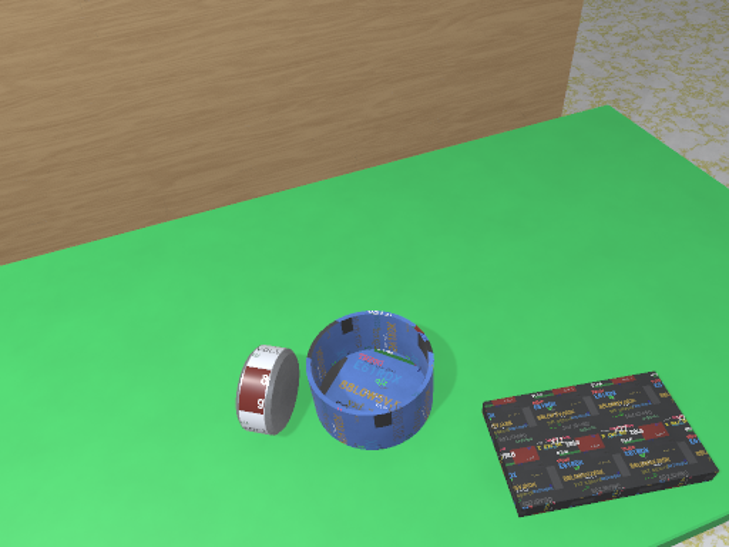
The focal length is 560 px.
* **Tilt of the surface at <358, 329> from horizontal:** 90 degrees
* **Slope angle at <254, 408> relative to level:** 58 degrees
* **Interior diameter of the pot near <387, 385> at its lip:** 11.6 cm
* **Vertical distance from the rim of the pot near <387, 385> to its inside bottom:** 6.0 cm
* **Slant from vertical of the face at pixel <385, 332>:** 0 degrees
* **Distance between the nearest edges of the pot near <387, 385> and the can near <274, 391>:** 1.5 cm
